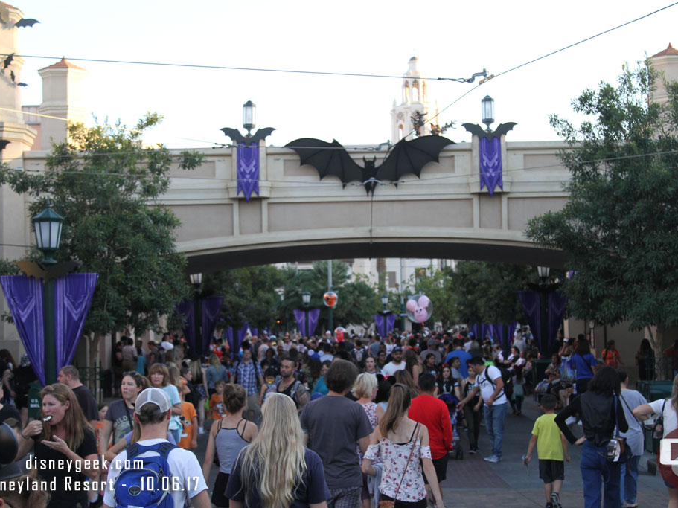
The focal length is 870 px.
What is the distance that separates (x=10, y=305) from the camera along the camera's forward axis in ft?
45.1

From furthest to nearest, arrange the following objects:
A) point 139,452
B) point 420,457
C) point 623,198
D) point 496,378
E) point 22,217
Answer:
point 22,217 > point 623,198 > point 496,378 > point 420,457 > point 139,452

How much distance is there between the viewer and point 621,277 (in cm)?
1629

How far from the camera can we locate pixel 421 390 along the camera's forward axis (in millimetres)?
8633

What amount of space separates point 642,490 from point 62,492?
24.3 ft

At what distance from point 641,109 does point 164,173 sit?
9.45 m

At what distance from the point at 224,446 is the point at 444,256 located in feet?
59.5

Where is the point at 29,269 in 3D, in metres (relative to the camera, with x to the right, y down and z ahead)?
(-4.50, 0.23, 12.72)

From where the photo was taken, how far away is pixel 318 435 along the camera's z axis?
672cm

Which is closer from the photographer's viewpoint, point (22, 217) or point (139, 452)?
point (139, 452)

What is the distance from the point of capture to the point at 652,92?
16349mm

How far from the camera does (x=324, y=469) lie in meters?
6.63

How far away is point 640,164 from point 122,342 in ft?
42.3

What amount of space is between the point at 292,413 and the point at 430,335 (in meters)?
25.0

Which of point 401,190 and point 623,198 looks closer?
point 623,198

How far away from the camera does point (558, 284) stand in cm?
2438

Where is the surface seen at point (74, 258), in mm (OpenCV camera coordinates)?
(-5243, 89, 17349)

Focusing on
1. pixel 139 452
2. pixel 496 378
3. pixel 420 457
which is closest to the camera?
pixel 139 452

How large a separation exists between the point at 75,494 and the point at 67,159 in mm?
12539

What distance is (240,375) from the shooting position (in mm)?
14837

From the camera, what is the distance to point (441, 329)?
6811cm

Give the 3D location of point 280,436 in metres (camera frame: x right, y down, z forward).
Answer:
(-0.34, 1.04, 4.98)

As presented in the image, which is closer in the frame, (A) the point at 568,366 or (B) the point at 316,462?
(B) the point at 316,462
